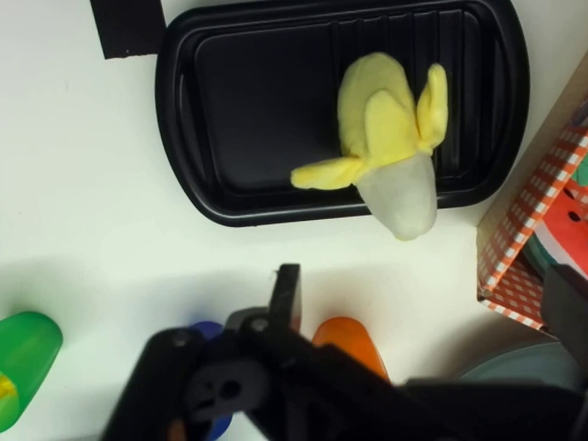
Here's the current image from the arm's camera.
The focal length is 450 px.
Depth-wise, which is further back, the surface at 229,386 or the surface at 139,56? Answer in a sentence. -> The surface at 139,56 is deeper.
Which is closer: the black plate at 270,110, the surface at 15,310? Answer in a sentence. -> The black plate at 270,110 is the nearer one.
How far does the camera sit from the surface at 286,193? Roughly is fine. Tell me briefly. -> 362mm, roughly.
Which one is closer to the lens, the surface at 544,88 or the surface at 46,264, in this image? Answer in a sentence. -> The surface at 544,88 sits closer.
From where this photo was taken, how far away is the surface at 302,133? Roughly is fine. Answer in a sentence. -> It's 349mm away.
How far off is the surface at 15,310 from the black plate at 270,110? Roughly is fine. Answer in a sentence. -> They're about 304mm apart.
